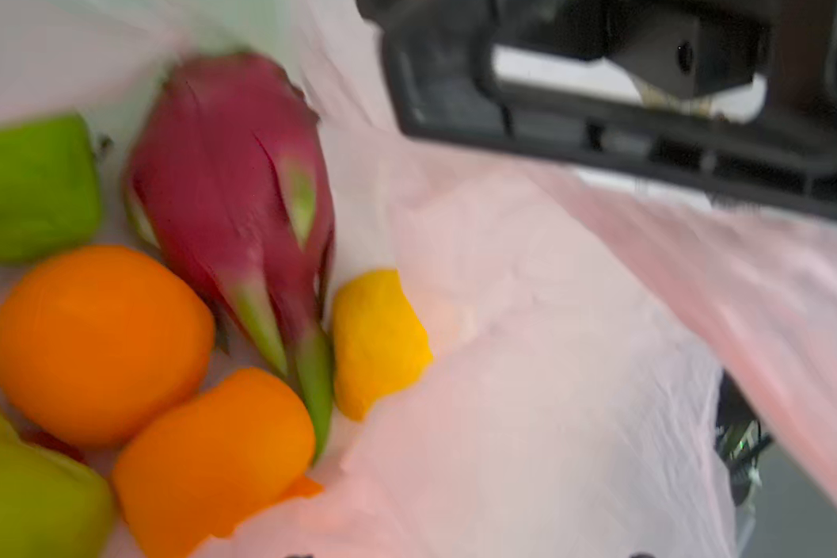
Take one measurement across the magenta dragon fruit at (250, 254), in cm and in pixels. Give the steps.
True span ≈ 6.8 cm
Endpoints: (171, 268), (333, 240)
Span in the image = √((333 - 171)² + (268 - 240)²) = 164 px
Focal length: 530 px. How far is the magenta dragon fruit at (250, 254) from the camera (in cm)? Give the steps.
Distance = focal length · true span / span in the image = 530 · 6.8 / 164 = 22.0 cm
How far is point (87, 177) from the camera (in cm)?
22.4
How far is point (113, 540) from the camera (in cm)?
19.6
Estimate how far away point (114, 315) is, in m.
0.20
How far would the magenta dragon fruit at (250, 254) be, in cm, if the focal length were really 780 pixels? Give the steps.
Distance = focal length · true span / span in the image = 780 · 6.8 / 164 = 32.3 cm
